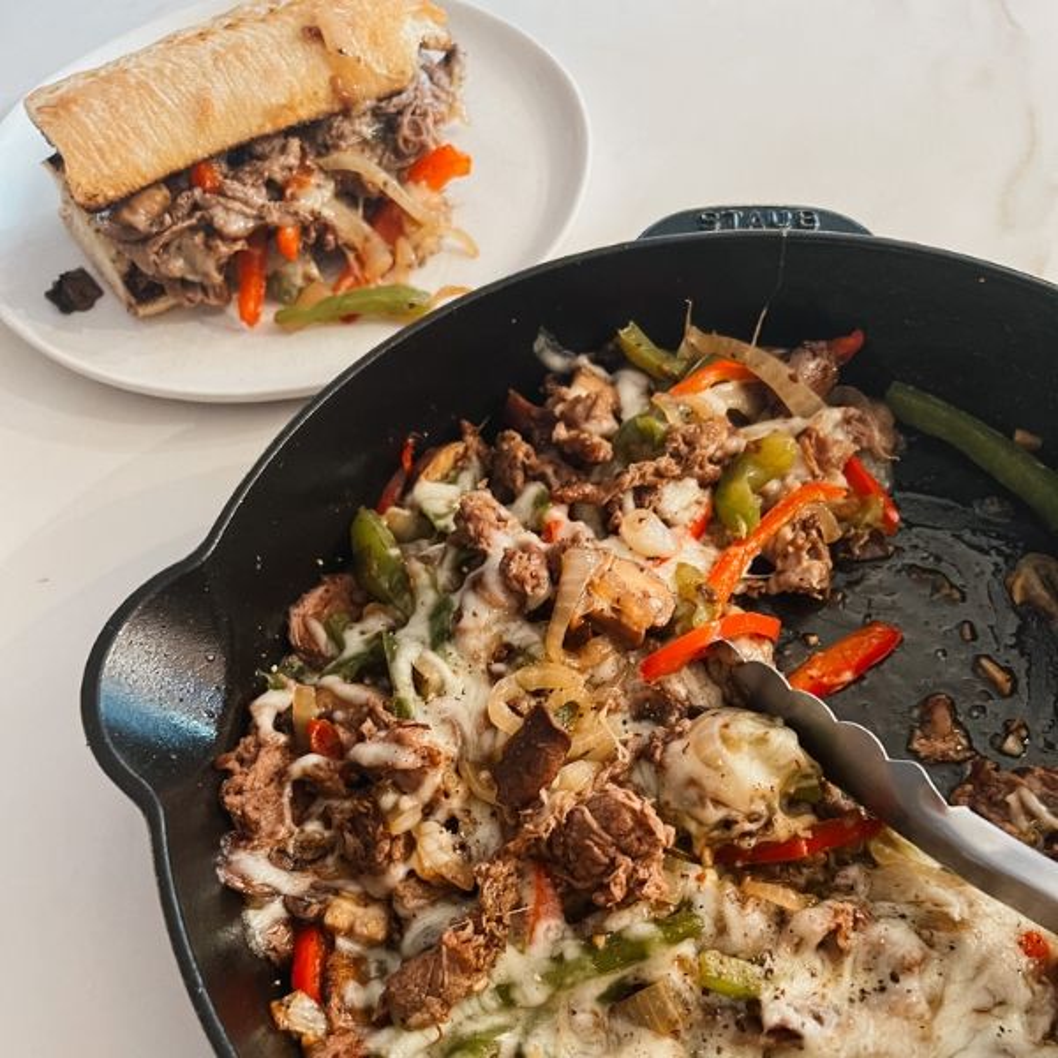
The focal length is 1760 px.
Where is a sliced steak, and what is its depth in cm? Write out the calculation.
Location: (610, 847)
Edge pixels: (551, 831), (662, 861)
Size in pixels = √((662 − 551)² + (861 − 831)²) = 115 px
Physical size ≈ 2.8 cm
Depth = focal length × physical size / size in pixels = 1760 × 2.8 / 115 = 42.9 cm
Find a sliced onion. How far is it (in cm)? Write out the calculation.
Location: (760, 369)
Edge pixels: (688, 327), (826, 406)
Size in pixels = √((826 − 688)² + (406 − 327)²) = 159 px
Physical size ≈ 4.7 cm
Depth = focal length × physical size / size in pixels = 1760 × 4.7 / 159 = 52.0 cm
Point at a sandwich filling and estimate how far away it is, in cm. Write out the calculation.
Location: (297, 201)
Edge pixels: (120, 268), (455, 110)
Size in pixels = √((455 − 120)² + (268 − 110)²) = 370 px
Physical size ≈ 12.3 cm
Depth = focal length × physical size / size in pixels = 1760 × 12.3 / 370 = 58.5 cm
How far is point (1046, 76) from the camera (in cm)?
65.1
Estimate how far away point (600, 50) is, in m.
0.68
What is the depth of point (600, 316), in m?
0.52
